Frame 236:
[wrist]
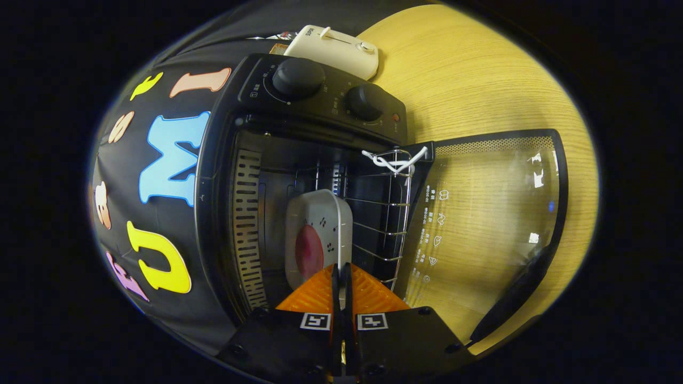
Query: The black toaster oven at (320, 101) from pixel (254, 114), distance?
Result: approx. 48 millimeters
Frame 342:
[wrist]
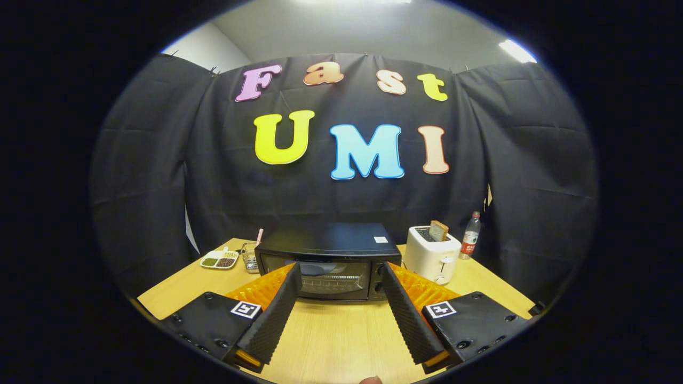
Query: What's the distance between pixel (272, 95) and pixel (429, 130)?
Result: approx. 938 millimeters
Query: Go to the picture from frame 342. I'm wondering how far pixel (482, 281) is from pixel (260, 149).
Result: approx. 1149 millimeters
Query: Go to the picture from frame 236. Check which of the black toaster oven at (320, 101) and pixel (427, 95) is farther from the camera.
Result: pixel (427, 95)
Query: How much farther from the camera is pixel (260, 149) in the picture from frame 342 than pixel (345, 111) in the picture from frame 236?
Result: 689 millimeters
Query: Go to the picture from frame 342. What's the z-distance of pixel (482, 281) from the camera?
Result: approx. 358 millimeters
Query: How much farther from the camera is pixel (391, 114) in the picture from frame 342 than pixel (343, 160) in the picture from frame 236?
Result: 638 millimeters
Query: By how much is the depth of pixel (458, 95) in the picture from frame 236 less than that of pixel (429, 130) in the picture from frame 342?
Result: 698 millimeters
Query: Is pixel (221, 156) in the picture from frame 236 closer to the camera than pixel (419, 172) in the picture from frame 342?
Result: yes
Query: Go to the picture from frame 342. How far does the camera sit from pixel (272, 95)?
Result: approx. 796 millimeters
